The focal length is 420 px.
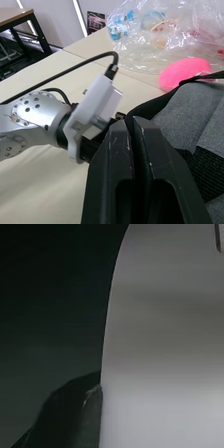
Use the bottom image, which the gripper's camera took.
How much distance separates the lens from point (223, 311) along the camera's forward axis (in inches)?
3.26

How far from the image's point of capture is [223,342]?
0.258ft

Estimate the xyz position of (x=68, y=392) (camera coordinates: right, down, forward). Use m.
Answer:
(-0.008, 0.011, 0.082)

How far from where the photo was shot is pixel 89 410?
7.6 cm

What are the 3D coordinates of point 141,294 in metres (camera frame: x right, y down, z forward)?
(0.006, -0.009, 0.090)

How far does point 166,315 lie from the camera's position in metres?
0.085

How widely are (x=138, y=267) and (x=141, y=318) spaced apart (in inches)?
0.61

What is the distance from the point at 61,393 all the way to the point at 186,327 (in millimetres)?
27

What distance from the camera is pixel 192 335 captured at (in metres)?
0.081

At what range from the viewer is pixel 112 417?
0.077 m

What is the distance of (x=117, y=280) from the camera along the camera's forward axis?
9.4cm

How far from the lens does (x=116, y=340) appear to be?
0.084 m

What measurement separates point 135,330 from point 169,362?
1.0 cm

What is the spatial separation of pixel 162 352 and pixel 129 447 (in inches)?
0.73

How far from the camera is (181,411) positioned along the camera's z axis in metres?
0.074

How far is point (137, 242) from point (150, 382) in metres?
0.040

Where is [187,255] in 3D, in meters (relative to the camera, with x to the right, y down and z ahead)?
(0.017, -0.018, 0.094)
